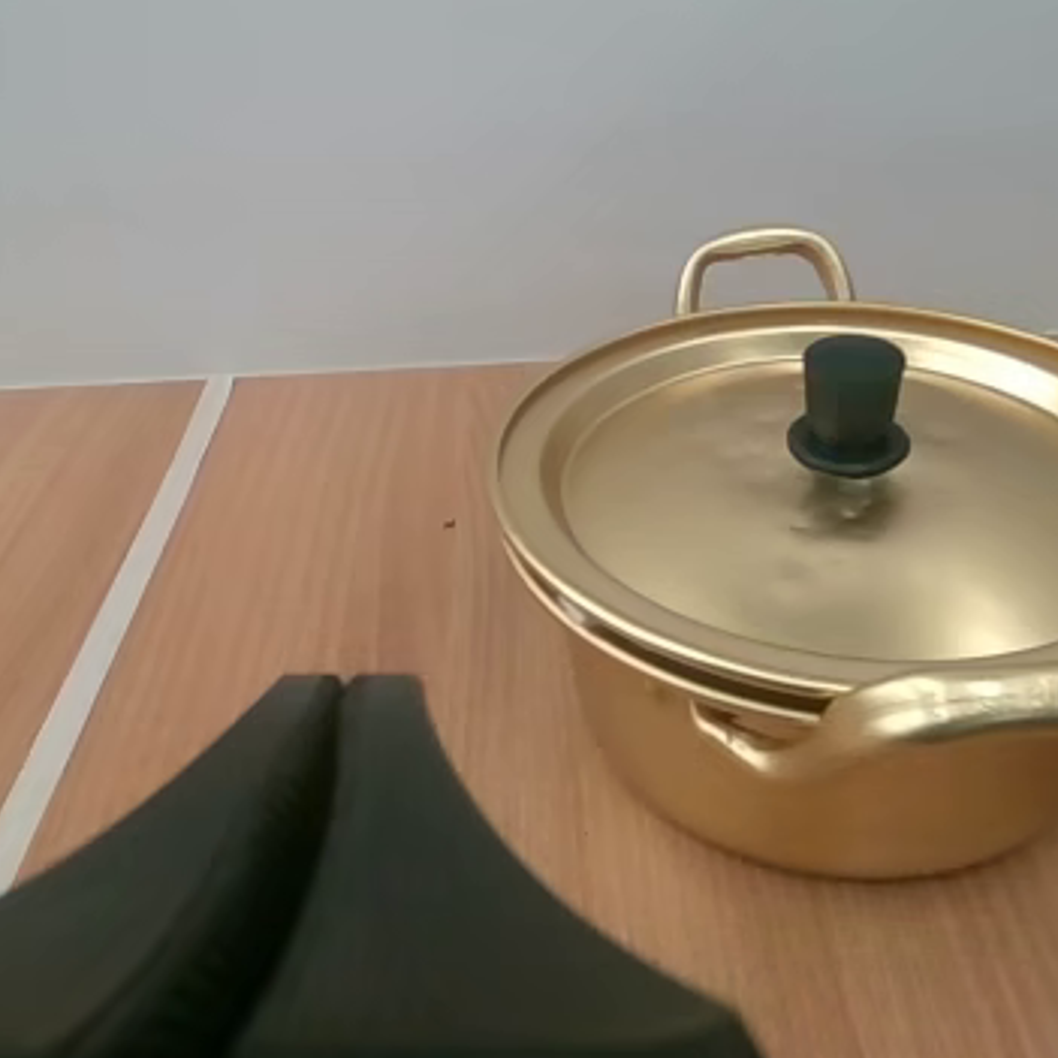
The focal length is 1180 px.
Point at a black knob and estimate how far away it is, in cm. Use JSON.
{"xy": [851, 405], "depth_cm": 26.2}
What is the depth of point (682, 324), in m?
0.346
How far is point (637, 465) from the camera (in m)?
0.289
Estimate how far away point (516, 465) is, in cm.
29.0
